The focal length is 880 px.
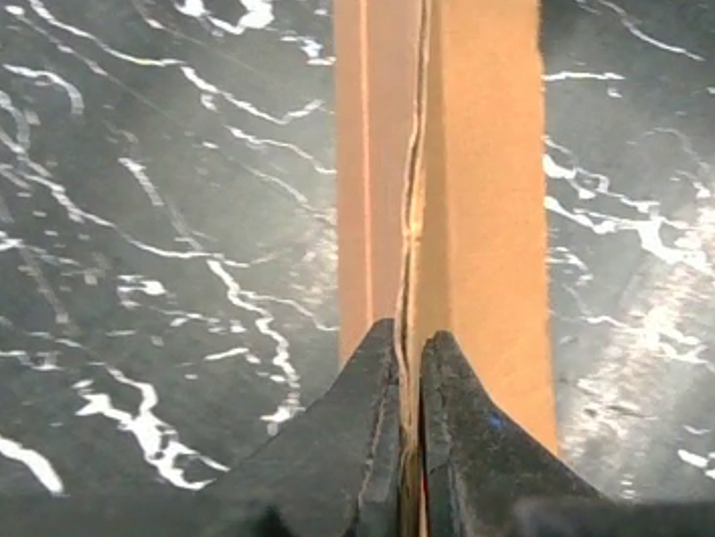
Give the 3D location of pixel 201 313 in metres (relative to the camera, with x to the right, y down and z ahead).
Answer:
(-0.069, 0.020, 0.400)

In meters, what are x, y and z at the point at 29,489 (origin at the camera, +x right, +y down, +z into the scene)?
(-0.143, 0.097, 0.400)

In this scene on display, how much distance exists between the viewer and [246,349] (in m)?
0.40

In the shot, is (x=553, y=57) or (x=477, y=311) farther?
(x=553, y=57)

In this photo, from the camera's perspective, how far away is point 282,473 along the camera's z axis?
8.6 cm

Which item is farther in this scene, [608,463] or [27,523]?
[608,463]

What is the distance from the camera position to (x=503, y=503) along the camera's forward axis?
7.5cm

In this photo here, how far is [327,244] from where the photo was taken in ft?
1.31

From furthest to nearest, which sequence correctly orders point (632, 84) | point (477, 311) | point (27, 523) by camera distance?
point (632, 84), point (477, 311), point (27, 523)

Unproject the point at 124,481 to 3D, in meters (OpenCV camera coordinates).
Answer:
(-0.101, 0.093, 0.397)

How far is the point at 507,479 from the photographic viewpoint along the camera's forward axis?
82 mm

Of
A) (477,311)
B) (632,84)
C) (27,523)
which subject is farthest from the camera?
(632,84)

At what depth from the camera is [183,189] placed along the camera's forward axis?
40.4 centimetres

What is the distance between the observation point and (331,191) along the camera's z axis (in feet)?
1.31

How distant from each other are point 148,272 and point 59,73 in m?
0.10

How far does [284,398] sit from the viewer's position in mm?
395

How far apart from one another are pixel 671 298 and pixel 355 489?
0.34 m

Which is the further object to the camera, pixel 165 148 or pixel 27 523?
pixel 165 148

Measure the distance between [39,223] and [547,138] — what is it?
0.23m

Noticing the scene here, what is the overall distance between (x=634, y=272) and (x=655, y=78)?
0.298ft

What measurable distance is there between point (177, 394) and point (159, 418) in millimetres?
13

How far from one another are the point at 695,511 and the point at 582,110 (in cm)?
38.2

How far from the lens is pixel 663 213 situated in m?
0.39
